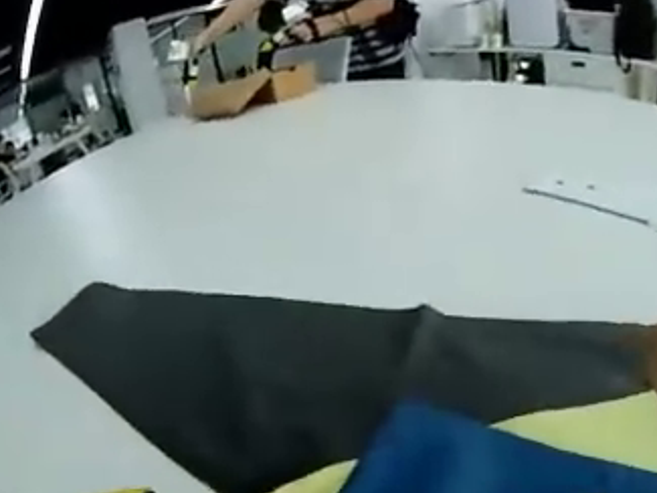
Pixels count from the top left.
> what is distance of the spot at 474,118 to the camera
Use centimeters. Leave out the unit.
63.5
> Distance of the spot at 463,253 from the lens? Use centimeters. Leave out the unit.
29.4
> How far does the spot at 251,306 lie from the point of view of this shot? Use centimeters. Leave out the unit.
28.6
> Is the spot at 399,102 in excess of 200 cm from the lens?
No
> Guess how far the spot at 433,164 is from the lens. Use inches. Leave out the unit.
18.4
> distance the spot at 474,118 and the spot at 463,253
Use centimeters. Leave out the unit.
42.3
